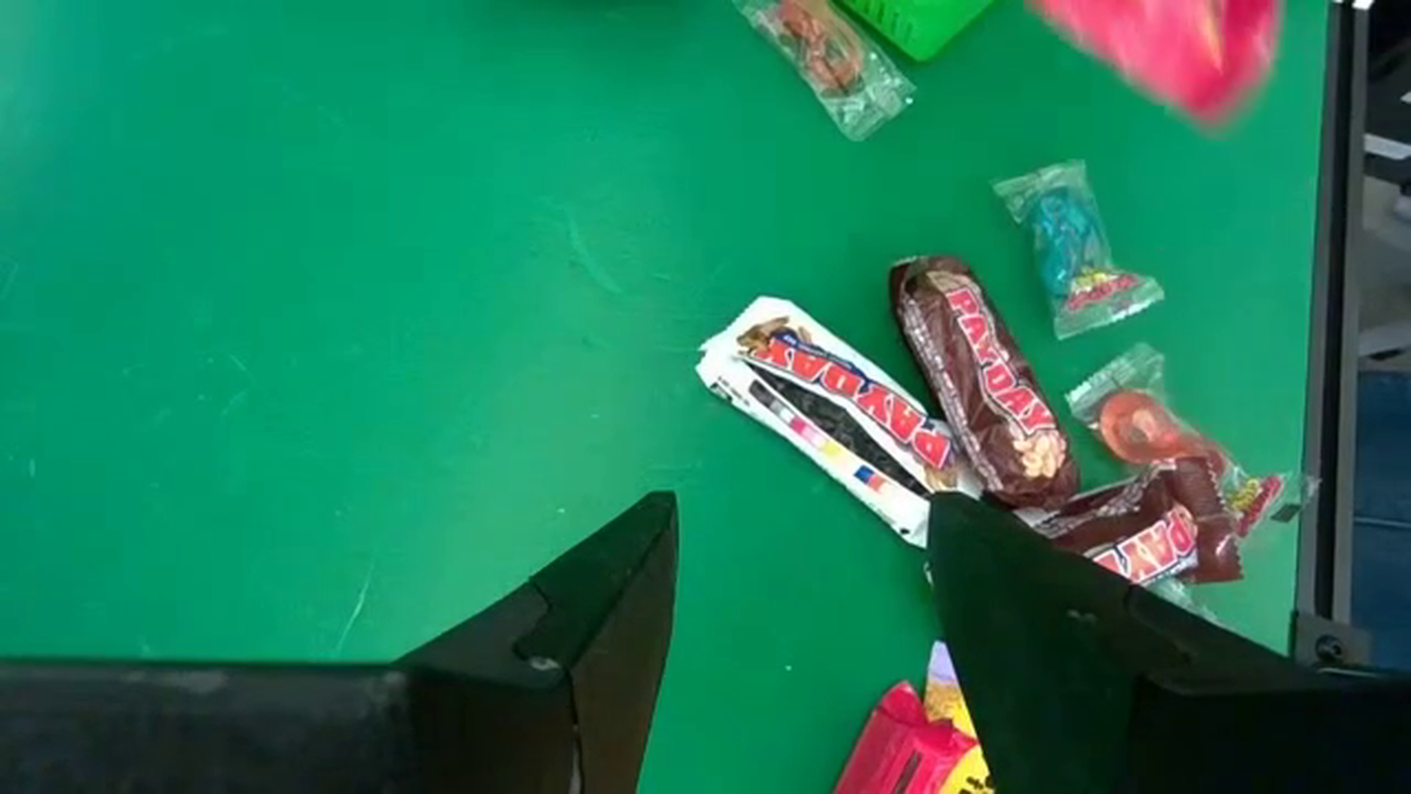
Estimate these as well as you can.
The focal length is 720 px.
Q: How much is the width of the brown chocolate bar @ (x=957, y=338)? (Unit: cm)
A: Roughly 3.3 centimeters.
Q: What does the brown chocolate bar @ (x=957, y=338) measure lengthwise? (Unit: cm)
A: 9.3 centimeters or so.
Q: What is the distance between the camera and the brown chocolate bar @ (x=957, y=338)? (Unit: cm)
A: 23.9 centimeters, roughly.
